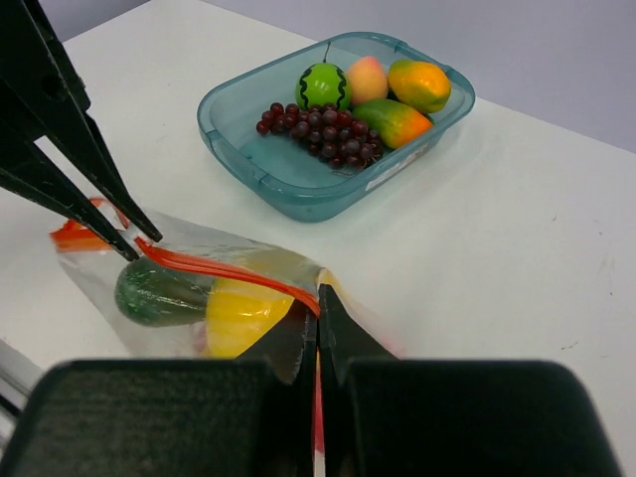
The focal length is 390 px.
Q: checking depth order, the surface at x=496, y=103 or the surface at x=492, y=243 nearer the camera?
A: surface at x=492, y=243
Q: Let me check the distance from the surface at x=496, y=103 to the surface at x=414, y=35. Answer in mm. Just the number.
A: 186
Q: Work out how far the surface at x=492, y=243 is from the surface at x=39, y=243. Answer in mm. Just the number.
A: 552
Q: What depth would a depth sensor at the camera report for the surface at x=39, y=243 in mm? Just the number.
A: 451
